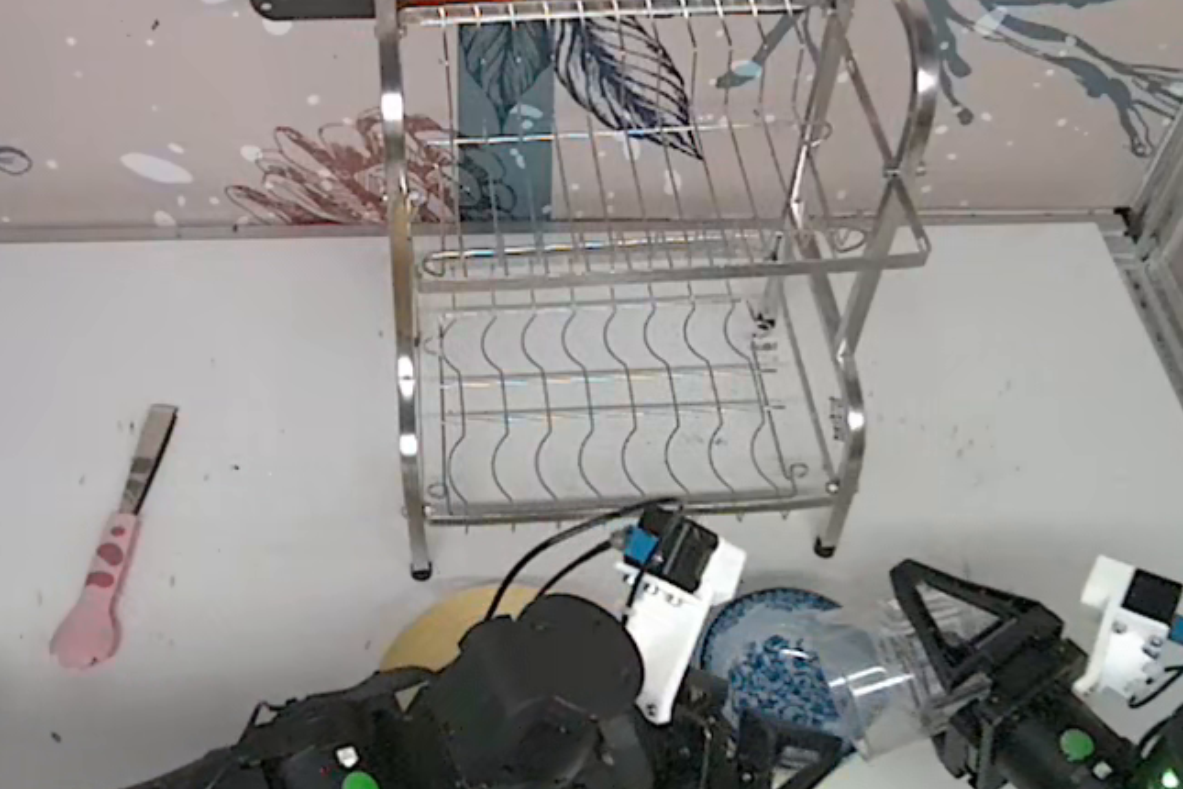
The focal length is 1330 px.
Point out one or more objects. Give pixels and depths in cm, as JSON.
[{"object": "chrome two-tier dish rack", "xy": [644, 290], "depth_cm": 111.9}]
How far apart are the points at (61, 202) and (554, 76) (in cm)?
47.6
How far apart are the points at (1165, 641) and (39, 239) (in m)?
0.98
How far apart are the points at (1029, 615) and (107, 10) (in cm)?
82.4
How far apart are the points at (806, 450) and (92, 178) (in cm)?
68.6
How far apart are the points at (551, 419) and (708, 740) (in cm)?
46.6
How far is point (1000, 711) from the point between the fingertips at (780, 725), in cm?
10.8
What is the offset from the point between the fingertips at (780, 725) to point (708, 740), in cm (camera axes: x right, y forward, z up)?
-5.5, -9.5, 2.1
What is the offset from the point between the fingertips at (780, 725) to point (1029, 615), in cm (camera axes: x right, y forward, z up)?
13.2, 0.9, 5.4
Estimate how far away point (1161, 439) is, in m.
1.10
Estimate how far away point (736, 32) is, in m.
1.14
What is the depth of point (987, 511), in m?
1.07
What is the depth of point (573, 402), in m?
1.04
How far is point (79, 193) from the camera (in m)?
1.25
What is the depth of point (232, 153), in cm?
121.8
